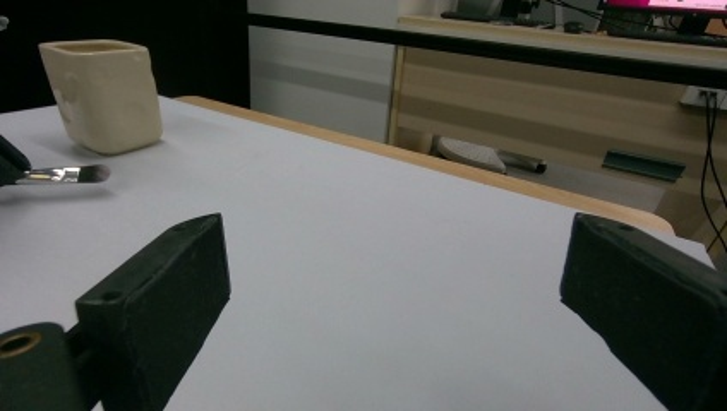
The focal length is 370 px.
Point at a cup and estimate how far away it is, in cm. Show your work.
Pixel: (96, 69)
Opposite edges: (56, 103), (155, 82)
Size in the image = √((155 - 56)² + (103 - 82)²) = 101 px
Actual size ≈ 10.3 cm
Depth = focal length · actual size / size in the image = 370 · 10.3 / 101 = 37.7 cm
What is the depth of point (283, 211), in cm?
33.3
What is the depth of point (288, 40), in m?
1.608
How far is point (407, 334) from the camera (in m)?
0.218
